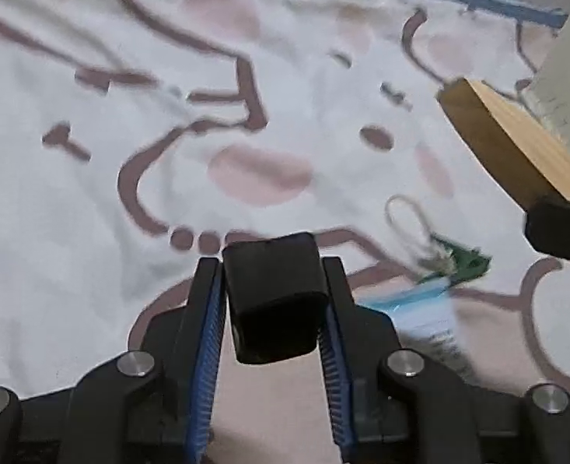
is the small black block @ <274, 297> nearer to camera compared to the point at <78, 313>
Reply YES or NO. YES.
